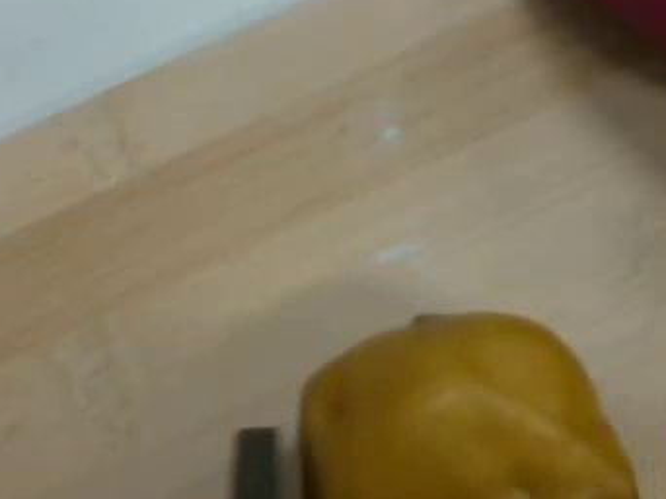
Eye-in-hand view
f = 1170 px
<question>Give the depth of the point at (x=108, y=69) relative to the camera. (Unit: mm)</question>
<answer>around 255mm</answer>
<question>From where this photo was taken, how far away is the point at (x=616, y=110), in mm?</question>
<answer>around 249mm</answer>
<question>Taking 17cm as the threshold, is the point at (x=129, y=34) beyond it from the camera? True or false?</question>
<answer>true</answer>
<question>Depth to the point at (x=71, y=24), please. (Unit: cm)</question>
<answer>around 25.7cm</answer>
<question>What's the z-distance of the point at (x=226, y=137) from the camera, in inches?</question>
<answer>around 9.7in</answer>
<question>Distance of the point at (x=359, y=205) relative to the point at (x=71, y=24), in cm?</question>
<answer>around 7.6cm</answer>
